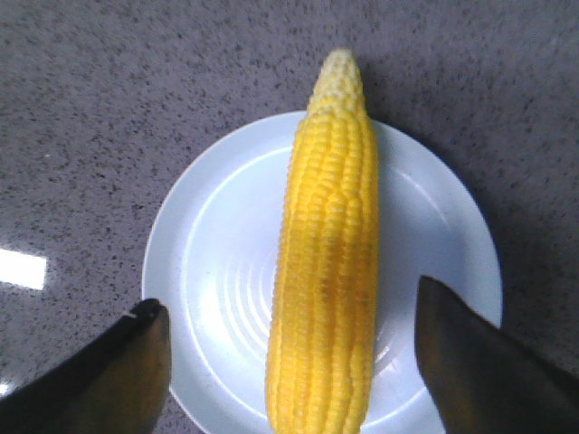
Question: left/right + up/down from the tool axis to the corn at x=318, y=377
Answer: right by 1.0 centimeters; down by 6.4 centimeters

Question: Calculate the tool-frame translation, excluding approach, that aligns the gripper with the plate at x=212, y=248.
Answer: left by 4.7 centimeters; down by 4.2 centimeters

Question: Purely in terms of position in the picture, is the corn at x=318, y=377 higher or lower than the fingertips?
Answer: lower

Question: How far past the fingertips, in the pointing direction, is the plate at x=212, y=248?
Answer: 13.5 centimeters

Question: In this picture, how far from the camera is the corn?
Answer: 19.0 centimeters

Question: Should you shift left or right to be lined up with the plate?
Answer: left

